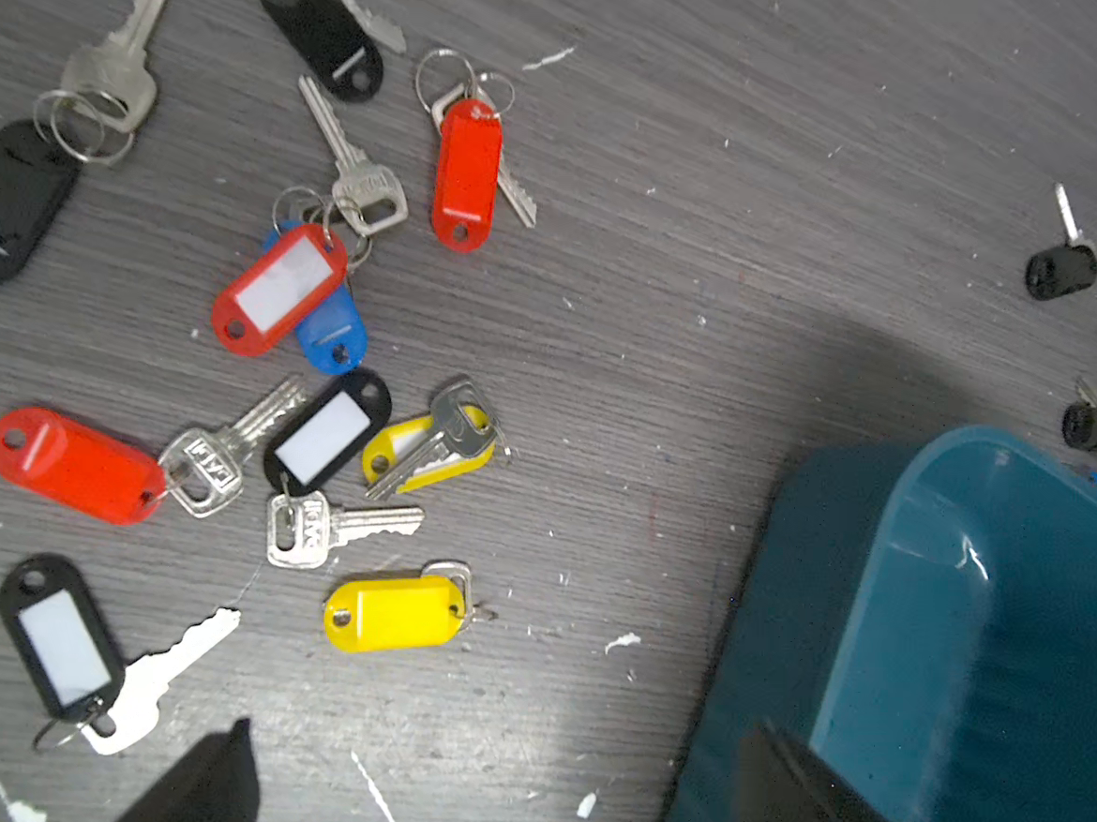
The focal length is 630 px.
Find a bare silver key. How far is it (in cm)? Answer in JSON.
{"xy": [202, 460], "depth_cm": 20.1}
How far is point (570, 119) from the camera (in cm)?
24.1
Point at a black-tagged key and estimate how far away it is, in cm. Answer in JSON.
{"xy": [21, 183], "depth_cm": 18.2}
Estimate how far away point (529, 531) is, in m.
0.238
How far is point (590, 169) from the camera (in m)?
0.244
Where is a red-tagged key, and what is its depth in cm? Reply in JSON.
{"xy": [65, 460], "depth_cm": 18.6}
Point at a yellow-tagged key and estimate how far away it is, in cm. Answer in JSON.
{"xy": [377, 612], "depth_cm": 21.5}
